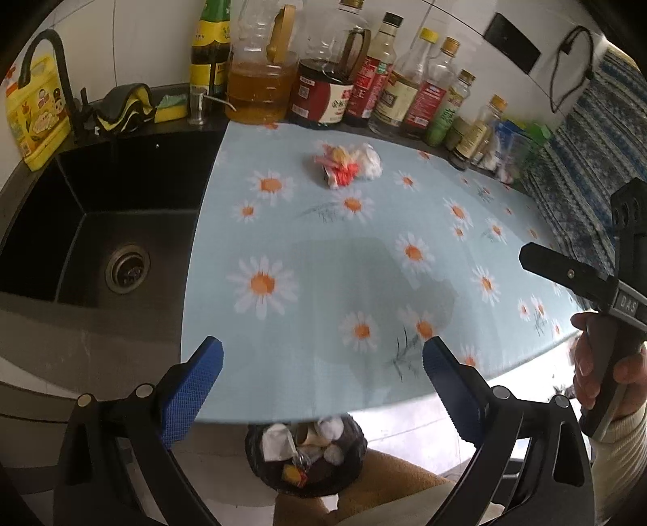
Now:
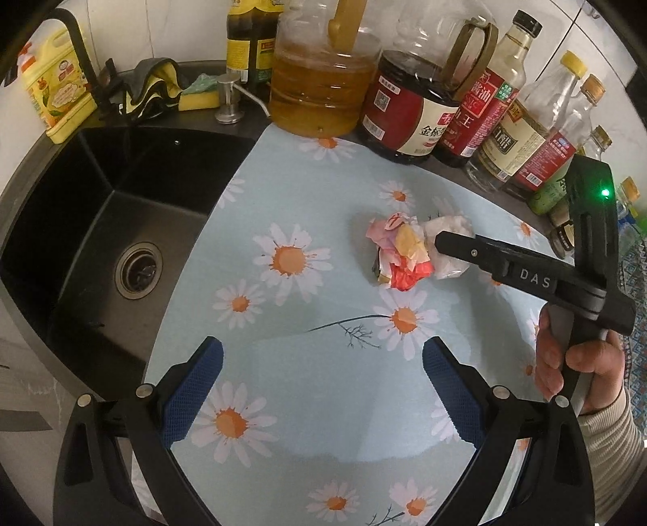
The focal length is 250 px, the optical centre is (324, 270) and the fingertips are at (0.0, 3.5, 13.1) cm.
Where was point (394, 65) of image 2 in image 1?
[308, 68]
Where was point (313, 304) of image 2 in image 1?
[294, 203]
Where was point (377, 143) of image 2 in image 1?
[304, 120]
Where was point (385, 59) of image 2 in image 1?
[302, 65]
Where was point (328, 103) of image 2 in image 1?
[269, 99]
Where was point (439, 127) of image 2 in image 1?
[343, 100]
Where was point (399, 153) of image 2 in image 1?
[320, 123]
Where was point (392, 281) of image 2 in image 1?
[337, 179]
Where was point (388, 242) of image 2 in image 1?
[328, 160]
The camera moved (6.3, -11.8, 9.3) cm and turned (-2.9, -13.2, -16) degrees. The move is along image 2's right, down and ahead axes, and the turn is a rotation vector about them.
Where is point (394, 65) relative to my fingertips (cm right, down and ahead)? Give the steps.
Match in image 1: (308, 68)
Lens distortion: significant, but it mostly cancels in the depth
Without the rotation = (308, 68) rotated by (2.9, 13.2, 16) degrees = (429, 50)
Disparity in x = 429 - 394 = 35 px
Pixels from centre = 429 - 324 = 105 px
Depth = (focal length * move right - pixels from centre * move ahead) / disparity = (250 * 6.3 - 105 * 9.3) / 35 = (1575 - 976.5) / 35 = 598.5 / 35 = 17.1 cm
Right of the camera: about 6.6 cm
Down from the camera: about -19.4 cm
Offset = (right, down, depth) - fingertips = (6.6, -19.4, 17.1) - (0.0, 3.5, 13.1) = (6.6, -22.9, 4.0) cm
Between the fingers? no
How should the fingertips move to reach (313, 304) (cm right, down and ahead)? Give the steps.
Match in image 1: (294, 203)
Lens distortion: small
Without the rotation = (294, 203) rotated by (2.9, 13.2, 16) degrees = (373, 191)
Disparity in y = 191 - 304 = -113 px
Pixels from centre = 191 - 270 = -79 px
Depth = (focal length * move down - pixels from centre * move ahead) / disparity = (250 * (-11.8) - (-79) * 9.3) / (-113) = (-2950 - (-734.7)) / (-113) = -2215.3 / (-113) = 19.6 cm
Right of the camera = (x - centre x) * depth / focal length = (313 - 324) * 19.6 / 250 = -0.9 cm
Down from the camera = (y - centre y) * depth / focal length = (304 - 270) * 19.6 / 250 = 2.7 cm
Offset = (right, down, depth) - fingertips = (-0.9, 2.7, 19.6) - (0.0, 3.5, 13.1) = (-0.9, -0.8, 6.5) cm
Between the fingers? no
